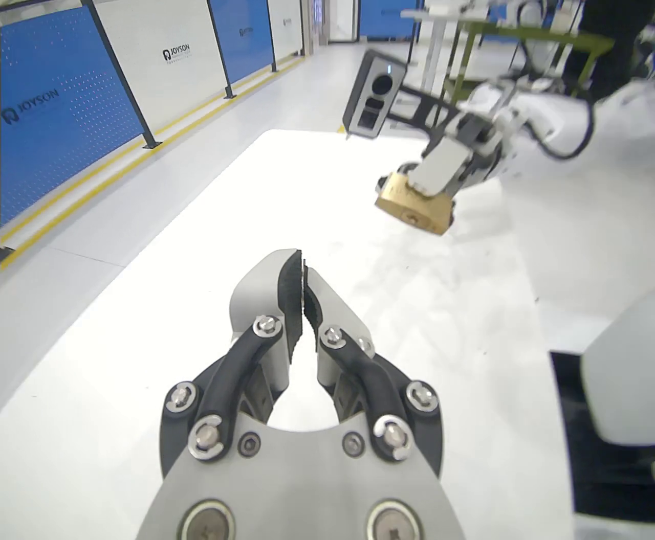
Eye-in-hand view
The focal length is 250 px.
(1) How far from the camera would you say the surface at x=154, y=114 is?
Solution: about 86.8 inches
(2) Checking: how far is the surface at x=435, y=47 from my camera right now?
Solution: about 70.7 inches
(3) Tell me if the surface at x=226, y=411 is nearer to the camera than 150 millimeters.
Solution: yes
